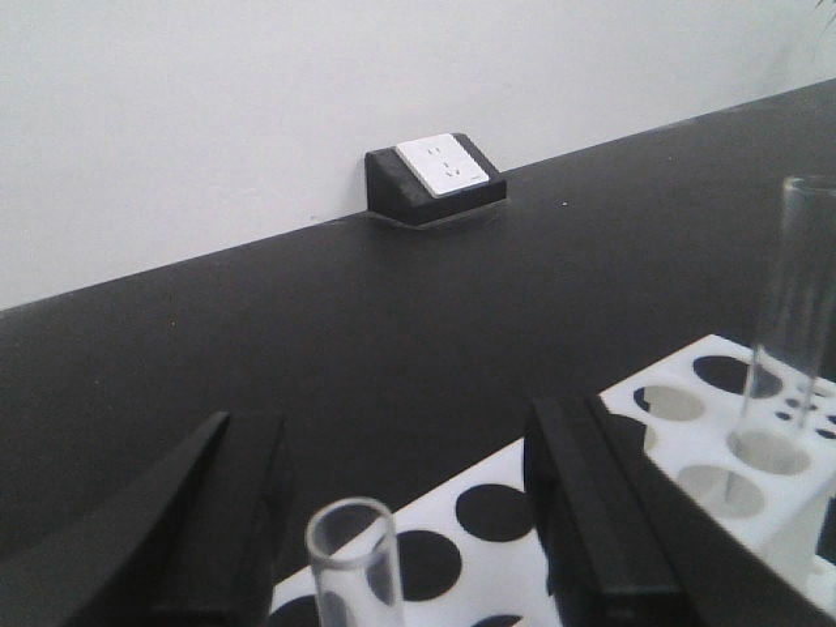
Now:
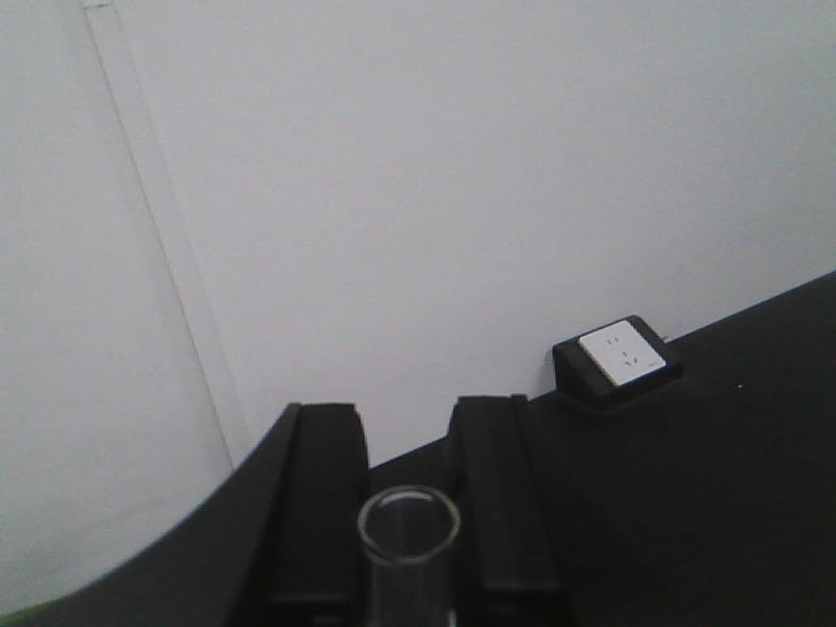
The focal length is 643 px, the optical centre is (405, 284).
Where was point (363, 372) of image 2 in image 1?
[102, 136]
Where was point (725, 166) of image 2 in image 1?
out of view
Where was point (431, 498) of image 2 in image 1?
on the gripper
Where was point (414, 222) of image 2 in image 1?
out of view
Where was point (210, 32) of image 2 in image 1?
out of view
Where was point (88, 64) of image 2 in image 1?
out of view
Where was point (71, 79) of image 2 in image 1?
out of view
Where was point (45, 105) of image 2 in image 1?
out of view
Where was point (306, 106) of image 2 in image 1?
out of view
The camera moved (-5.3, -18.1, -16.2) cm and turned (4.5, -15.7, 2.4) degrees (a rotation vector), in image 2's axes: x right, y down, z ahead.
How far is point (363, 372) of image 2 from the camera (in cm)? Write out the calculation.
Match in image 1: (102, 136)
Lens distortion: small
With the camera's turn undone = (102, 136) rotated by (-4.5, 15.7, -2.4) degrees = (295, 207)
Shift in y = 207 - 372 = -165 px
Pixels from centre = 207 - 284 = -77 px
Depth = (focal length · move down - pixels from centre · move ahead) / shift = (643 · (-18.1) - (-77) · (-16.2)) / (-165) = (-11638.3 - 1247.4) / (-165) = -12885.7 / (-165) = 78.1 cm
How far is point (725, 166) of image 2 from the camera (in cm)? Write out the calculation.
Match in image 1: out of view, so can't triangulate
Depth ≈ 97.0 cm
